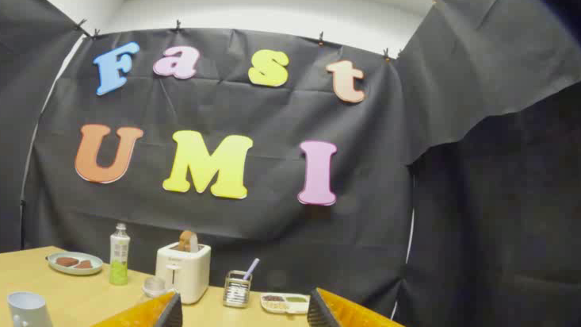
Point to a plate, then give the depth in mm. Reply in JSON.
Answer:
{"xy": [75, 263], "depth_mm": 568}

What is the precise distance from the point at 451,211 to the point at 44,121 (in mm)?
1852

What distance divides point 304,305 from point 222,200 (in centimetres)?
54.3

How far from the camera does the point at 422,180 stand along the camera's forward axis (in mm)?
939

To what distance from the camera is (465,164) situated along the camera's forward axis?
0.69 meters

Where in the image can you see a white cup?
(29,314)

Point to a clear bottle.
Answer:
(154, 289)

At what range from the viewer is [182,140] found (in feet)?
3.25

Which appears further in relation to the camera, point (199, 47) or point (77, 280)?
point (199, 47)

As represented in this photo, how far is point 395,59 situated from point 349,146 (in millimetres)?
686

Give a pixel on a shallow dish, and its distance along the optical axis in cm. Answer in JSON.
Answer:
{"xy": [286, 303], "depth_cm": 62.8}

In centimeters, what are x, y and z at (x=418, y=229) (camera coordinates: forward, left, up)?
(89.2, -52.3, -27.8)

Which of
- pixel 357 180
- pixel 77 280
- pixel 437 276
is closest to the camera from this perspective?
pixel 77 280

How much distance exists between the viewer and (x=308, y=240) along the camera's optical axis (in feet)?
3.09

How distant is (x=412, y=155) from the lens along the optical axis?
1.02 meters

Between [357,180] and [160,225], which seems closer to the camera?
[160,225]

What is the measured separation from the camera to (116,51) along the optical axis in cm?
106.0

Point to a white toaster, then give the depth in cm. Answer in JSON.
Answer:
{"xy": [184, 271], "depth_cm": 58.6}

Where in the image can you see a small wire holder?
(236,289)

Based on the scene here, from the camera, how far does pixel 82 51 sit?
1003 millimetres

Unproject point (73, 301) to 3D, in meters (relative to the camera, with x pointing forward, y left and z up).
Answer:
(0.351, 0.513, -0.370)

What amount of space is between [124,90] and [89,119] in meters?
0.24

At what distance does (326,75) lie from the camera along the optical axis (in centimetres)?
119.5
